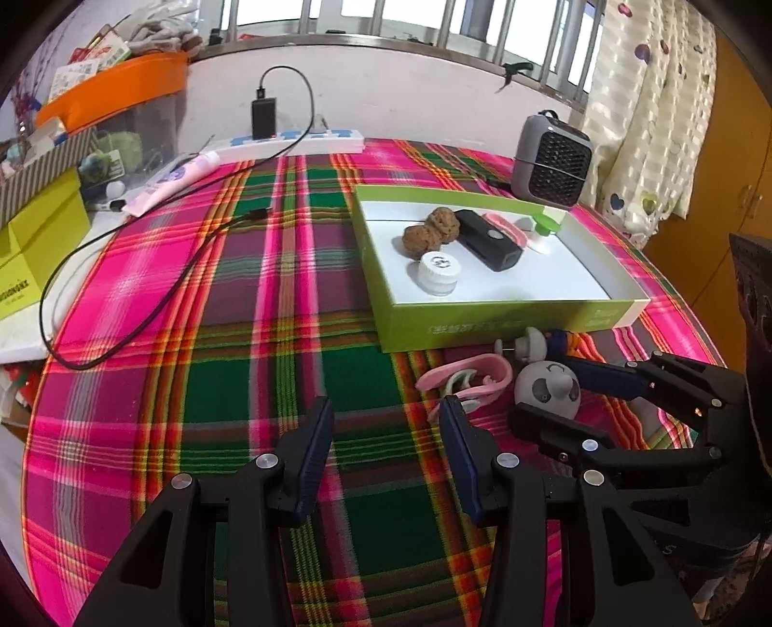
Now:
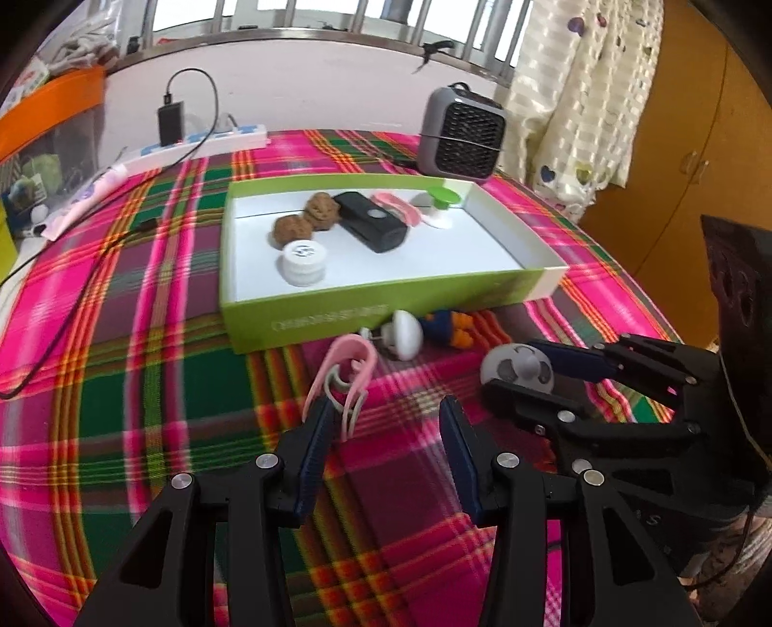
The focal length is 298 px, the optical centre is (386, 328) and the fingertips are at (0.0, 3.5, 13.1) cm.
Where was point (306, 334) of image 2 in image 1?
[452, 340]
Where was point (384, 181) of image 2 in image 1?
[492, 202]
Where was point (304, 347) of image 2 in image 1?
[446, 352]
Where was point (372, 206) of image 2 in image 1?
[489, 226]
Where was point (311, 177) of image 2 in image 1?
[420, 190]
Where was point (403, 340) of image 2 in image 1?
[534, 353]
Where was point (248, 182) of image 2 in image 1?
[362, 186]
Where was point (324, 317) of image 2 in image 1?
[473, 326]
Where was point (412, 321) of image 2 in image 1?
[541, 338]
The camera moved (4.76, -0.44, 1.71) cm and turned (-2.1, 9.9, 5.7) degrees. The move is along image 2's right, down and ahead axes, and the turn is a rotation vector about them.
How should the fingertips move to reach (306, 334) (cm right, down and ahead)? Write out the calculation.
Match in image 1: (452, 340)
Lens distortion: small
With the camera's turn undone = (452, 340) rotated by (2.1, -9.9, -5.7) degrees = (400, 325)
Shift in x = 400 - 306 = 94 px
Pixels from centre = 400 - 386 = 14 px
Depth = (focal length × move right - pixels from centre × move ahead) / shift = (298 × 4.76 - 14 × 1.71) / 94 = (1418.48 - 23.94) / 94 = 1394.54 / 94 = 14.8 cm
Right of the camera = (x - centre x) × depth / focal length = (306 - 386) × 14.8 / 298 = -4.0 cm
Down from the camera = (y - centre y) × depth / focal length = (334 - 328) × 14.8 / 298 = 0.3 cm
Offset = (right, down, depth) - fingertips = (-4.0, 0.3, 14.8) - (0.0, 3.5, 13.1) = (-4.0, -3.2, 1.7) cm
Between the fingers? no
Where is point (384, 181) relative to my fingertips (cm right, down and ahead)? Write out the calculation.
Match in image 1: (492, 202)
Lens distortion: too large to triangulate
Depth ≈ 24.5 cm
Right of the camera ≈ -0.2 cm
Down from the camera ≈ -13.2 cm
Offset = (right, down, depth) - fingertips = (-0.2, -13.2, 24.5) - (0.0, 3.5, 13.1) = (-0.2, -16.7, 11.4) cm
Between the fingers? no
